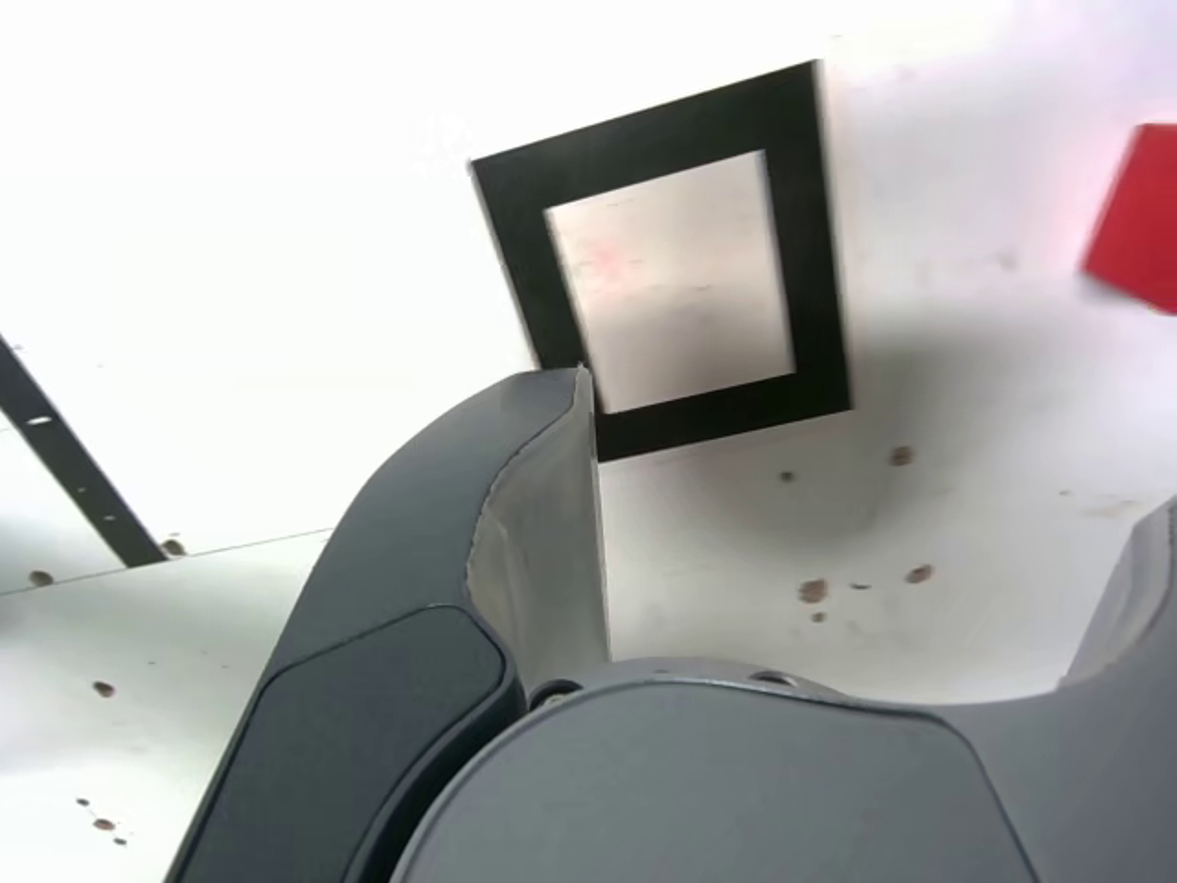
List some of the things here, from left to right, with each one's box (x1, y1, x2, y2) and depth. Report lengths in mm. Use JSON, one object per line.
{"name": "black square frame", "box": [473, 63, 851, 462], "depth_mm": 192}
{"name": "red block", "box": [1083, 125, 1177, 315], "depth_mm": 194}

